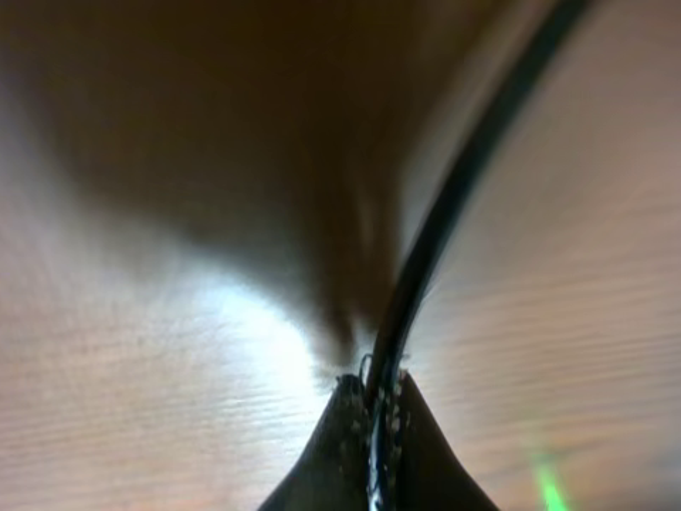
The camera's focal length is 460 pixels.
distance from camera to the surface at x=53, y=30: 2.0 in
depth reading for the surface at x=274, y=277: 3.1 in
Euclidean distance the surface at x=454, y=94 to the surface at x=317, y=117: 0.7 in
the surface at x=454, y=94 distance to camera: 2.4 in
